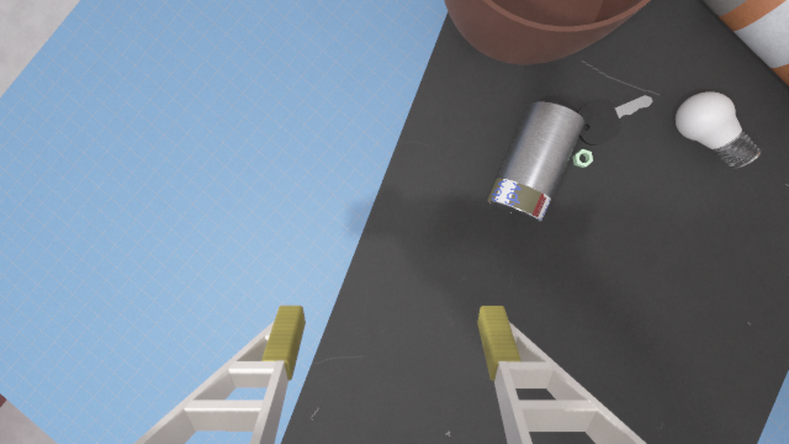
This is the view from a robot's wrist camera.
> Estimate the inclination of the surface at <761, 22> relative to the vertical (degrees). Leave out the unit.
13
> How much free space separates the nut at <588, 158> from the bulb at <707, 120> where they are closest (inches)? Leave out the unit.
2.0
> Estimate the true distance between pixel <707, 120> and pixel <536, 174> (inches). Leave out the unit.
4.0
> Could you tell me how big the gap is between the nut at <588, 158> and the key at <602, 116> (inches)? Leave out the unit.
0.2
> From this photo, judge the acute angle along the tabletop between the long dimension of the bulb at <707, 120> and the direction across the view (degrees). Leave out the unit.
46
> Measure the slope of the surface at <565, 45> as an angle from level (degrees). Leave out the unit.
88
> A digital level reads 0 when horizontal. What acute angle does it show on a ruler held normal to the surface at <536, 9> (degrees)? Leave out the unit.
90
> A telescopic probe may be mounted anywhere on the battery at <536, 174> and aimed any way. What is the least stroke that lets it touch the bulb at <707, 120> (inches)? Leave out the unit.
2.3
